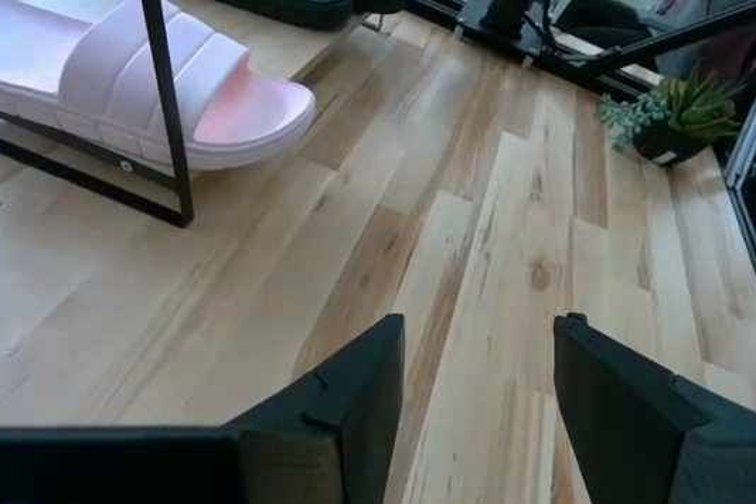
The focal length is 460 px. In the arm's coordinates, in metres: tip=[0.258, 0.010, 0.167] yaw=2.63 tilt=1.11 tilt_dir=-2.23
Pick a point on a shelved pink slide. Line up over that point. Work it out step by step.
Shelved pink slide: at (145, 85)
Spot straight below the gripper: below the image
Gap right in the image ≈ -0.168 m
Gap up in the image ≈ 0.190 m
Image right, in the arm's axes = (cos(yaw), sin(yaw)) = (cos(2.63), sin(2.63)) = (-0.872, 0.490)
Image up, in the arm's axes = (-sin(yaw), cos(yaw)) = (-0.490, -0.872)
Move = gap right × image right + gap up × image up = -0.168 × (-0.872, 0.490) + 0.190 × (-0.490, -0.872) = (0.053, -0.248) m
Target = tip + move = (0.258, 0.010) + (0.053, -0.248) = (0.311, -0.238) m
Length of the move = √(0.053² + (-0.248)²) = 0.254 m
Lined up already (within 0.02 m)? 0.254 ≥ 0.02, so no
